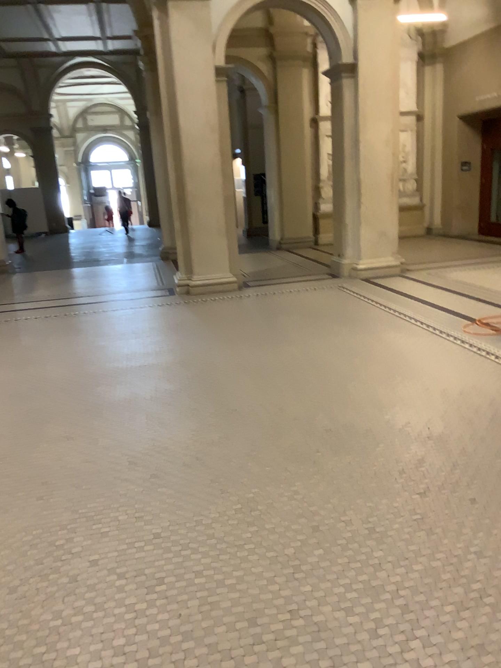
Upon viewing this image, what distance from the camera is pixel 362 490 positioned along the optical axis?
2.81 m

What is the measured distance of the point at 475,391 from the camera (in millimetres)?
3992

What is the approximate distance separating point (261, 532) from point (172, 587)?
487 millimetres

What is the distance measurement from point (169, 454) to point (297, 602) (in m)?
1.44

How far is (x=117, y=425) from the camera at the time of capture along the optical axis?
378 centimetres

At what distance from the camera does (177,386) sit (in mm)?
4461

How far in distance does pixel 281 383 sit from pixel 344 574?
7.40 ft

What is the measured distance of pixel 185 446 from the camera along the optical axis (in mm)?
3424

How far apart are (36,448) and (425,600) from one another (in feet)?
8.10

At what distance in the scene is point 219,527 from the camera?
2570 millimetres

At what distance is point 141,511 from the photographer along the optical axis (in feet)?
8.98

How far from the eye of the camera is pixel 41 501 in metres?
2.89

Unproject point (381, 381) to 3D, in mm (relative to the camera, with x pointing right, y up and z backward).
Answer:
(1026, -424, -4320)

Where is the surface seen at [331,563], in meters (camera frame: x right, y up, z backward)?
(0.34, -0.98, -2.28)

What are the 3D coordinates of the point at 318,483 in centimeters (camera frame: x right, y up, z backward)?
(36, -82, -291)

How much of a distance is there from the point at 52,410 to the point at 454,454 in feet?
9.18

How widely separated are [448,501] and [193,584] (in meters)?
1.29

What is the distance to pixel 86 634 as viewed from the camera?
200 centimetres
